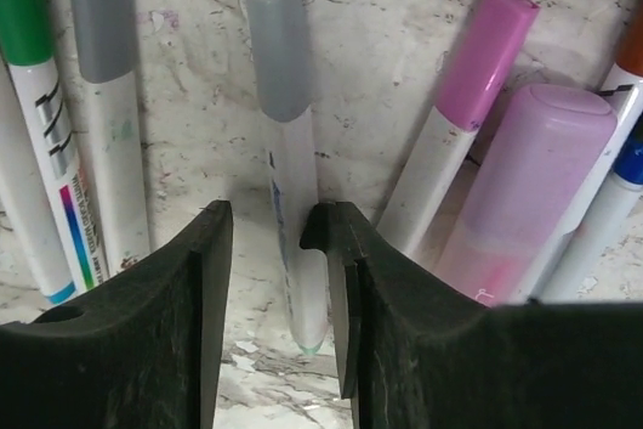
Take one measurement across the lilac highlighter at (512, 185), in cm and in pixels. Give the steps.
Real span ~ 2.3 cm
Edge pixels: (479, 169), (565, 212)
Span in pixels = sqrt((565 - 479)**2 + (212 - 169)**2) = 96 px
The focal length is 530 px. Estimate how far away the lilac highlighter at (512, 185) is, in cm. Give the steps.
Distance = focal length * real span / span in pixels = 530 * 2.3 / 96 = 12.7 cm
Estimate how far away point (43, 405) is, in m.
0.046
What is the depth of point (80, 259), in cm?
15.8
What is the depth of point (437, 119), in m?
0.128
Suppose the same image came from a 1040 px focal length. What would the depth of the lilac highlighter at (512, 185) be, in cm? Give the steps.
Distance = focal length * real span / span in pixels = 1040 * 2.3 / 96 = 24.9 cm
